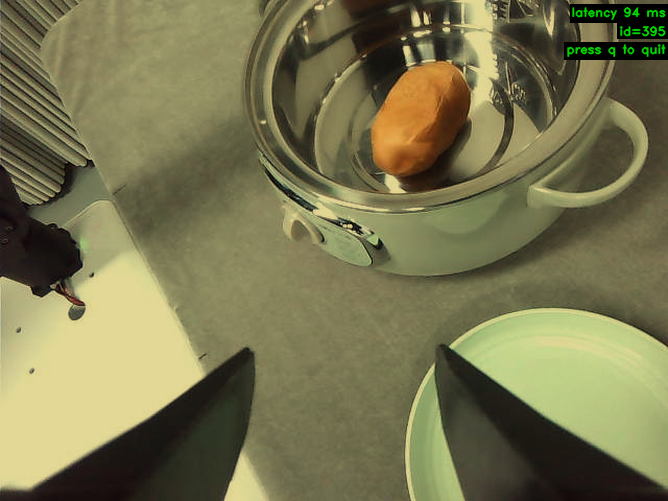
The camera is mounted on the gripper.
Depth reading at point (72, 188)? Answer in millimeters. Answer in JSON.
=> {"answer_mm": 1598}
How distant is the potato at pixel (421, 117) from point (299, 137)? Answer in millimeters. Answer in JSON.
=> {"answer_mm": 102}
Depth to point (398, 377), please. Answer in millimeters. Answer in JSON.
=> {"answer_mm": 368}
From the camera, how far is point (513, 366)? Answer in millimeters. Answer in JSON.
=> {"answer_mm": 344}
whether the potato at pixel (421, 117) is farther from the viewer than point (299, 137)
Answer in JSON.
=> {"answer": false}
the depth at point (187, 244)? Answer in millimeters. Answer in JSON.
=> {"answer_mm": 465}
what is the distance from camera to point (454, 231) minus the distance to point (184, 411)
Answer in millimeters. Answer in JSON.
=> {"answer_mm": 200}
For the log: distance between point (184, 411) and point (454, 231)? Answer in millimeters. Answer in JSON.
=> {"answer_mm": 226}
